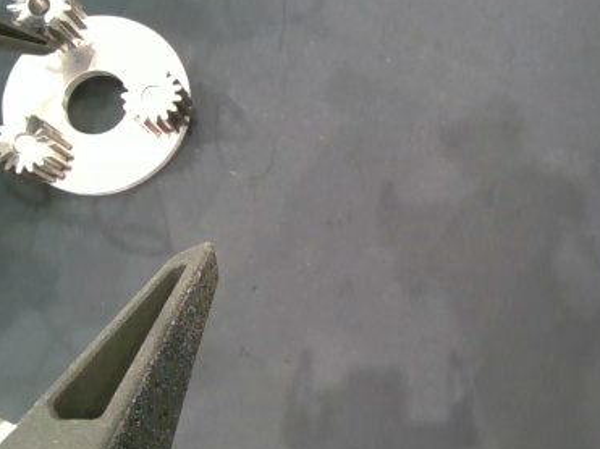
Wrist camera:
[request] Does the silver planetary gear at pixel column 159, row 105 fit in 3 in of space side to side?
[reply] Yes
